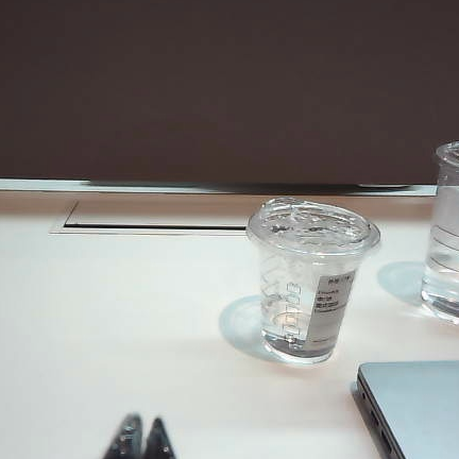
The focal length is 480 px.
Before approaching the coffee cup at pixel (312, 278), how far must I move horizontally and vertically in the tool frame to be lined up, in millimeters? right 91 mm, down 107 mm
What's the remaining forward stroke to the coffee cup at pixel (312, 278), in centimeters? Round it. 22 cm
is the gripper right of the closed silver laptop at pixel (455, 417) nope
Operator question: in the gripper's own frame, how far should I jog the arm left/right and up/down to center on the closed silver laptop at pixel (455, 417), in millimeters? right 172 mm, down 163 mm
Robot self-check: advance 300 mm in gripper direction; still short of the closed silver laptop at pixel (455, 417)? nope
